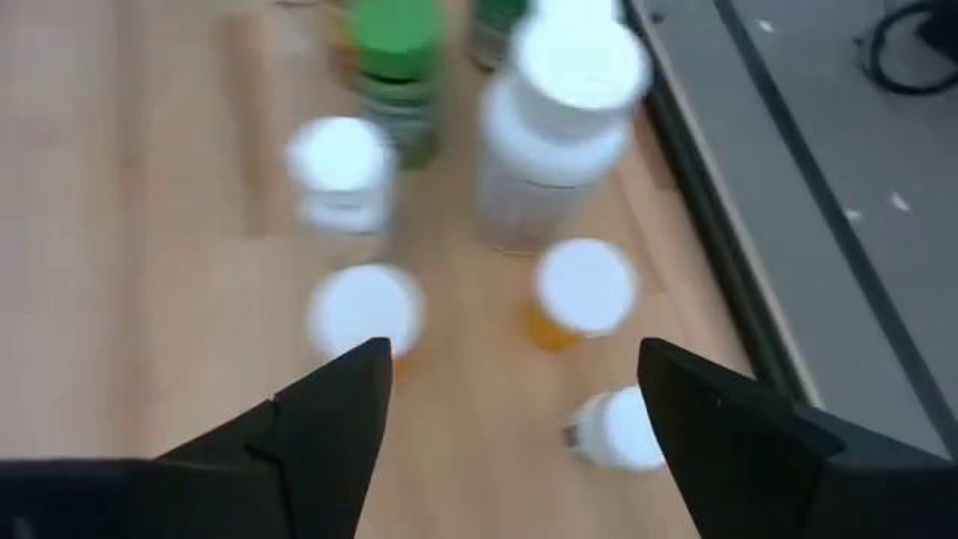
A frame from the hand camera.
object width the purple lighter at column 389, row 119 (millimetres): Not found.
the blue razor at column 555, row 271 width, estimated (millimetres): Blue razor not visible.
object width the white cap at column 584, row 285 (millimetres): 46
